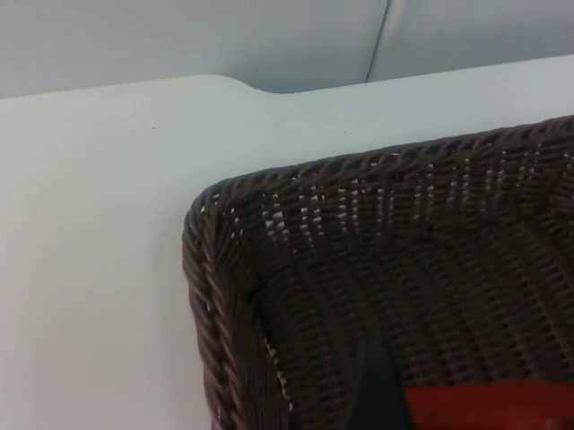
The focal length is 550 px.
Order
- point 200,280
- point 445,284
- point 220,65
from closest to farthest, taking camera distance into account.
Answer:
1. point 200,280
2. point 445,284
3. point 220,65

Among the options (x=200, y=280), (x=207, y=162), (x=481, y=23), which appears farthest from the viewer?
(x=481, y=23)

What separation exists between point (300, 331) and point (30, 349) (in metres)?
0.151

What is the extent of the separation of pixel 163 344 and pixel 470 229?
0.202 metres

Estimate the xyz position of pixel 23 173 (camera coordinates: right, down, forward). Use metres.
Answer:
(-0.175, -0.034, 0.365)

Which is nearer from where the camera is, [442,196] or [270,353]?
[270,353]

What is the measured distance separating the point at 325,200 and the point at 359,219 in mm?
29

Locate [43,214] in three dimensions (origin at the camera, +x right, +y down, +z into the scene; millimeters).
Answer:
(-156, -7, 351)

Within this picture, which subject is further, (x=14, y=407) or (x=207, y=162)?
(x=207, y=162)

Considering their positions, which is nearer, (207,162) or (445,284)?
(445,284)

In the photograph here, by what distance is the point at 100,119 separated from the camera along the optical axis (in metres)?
0.391

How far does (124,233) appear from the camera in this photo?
348mm

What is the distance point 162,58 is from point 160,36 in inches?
0.77

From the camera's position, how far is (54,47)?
36.7 centimetres

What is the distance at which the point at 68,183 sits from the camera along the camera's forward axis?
36.3cm

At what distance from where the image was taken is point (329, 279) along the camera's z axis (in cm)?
32.9

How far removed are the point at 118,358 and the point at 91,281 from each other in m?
0.052

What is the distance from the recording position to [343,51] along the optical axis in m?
0.438

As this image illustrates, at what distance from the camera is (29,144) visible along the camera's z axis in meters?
0.375

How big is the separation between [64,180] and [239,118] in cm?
12.7

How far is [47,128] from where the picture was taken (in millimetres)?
383

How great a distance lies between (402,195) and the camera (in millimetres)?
322

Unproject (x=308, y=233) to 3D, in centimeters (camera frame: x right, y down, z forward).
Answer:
(1.1, 0.5, 32.3)
